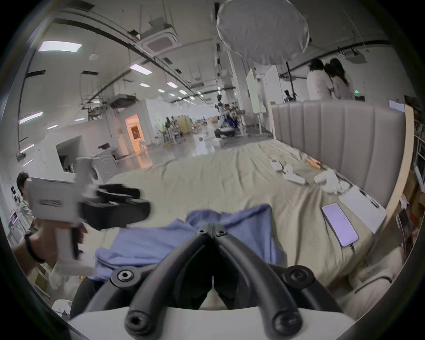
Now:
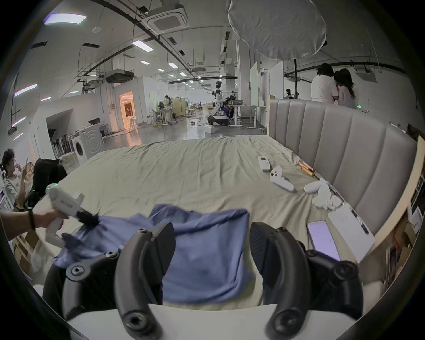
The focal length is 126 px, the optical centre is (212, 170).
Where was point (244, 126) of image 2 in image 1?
[251, 134]
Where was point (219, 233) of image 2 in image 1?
[250, 225]
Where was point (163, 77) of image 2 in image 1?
[164, 97]
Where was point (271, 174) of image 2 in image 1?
[284, 172]
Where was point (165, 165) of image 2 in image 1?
[187, 179]
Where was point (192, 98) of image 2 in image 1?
[195, 114]
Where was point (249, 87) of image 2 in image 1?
[248, 95]
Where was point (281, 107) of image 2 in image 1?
[282, 111]
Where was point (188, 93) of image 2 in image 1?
[190, 110]
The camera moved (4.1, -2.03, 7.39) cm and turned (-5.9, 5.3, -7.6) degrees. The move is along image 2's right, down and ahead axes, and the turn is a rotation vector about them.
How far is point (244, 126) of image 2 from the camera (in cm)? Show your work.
Match in image 1: (251, 134)
Lens distortion: small
Corrected for the turn = (251, 134) rotated by (5.9, -5.3, 7.6) degrees = (245, 126)
Parallax in x = 245 − 244 = 1 px, too small to triangulate
Estimated depth ≈ 392.8 cm
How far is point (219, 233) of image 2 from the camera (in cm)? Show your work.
Match in image 1: (250, 225)
Lens distortion: too large to triangulate
Estimated depth ≈ 29.0 cm
